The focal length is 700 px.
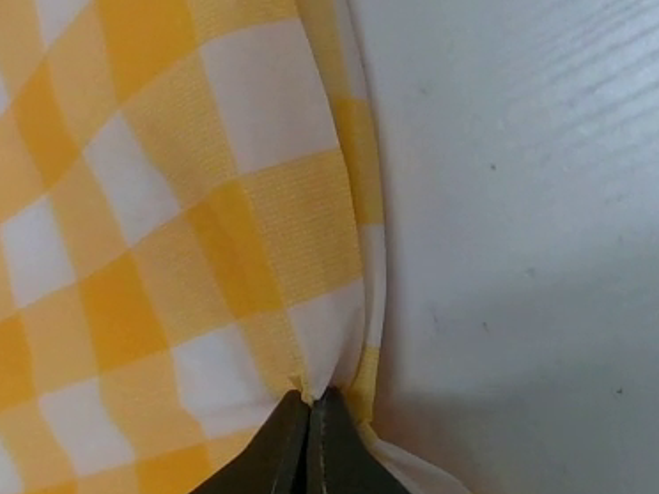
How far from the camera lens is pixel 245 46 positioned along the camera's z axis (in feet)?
0.485

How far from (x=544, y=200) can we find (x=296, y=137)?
0.052 meters

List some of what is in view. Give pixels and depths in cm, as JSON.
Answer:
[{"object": "cloth", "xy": [36, 149], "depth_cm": 19.4}]

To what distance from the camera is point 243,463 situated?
0.323ft

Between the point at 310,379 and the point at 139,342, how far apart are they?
56 mm

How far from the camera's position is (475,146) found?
14.6cm

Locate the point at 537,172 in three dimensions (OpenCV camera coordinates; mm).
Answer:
(41, -15, 140)

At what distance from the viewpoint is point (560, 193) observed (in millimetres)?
138

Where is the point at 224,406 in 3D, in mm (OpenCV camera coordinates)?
(-25, 38, 164)

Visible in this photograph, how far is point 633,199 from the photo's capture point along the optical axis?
132 mm

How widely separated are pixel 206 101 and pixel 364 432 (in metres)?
0.078

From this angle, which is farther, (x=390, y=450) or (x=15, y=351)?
(x=15, y=351)

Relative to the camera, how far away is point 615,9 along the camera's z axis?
0.430 feet

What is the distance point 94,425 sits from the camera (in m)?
0.193

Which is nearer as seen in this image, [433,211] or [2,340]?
[433,211]

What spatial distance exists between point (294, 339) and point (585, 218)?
6.3cm

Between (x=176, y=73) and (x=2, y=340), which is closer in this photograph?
(x=176, y=73)

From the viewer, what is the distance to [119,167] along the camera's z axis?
6.79 inches
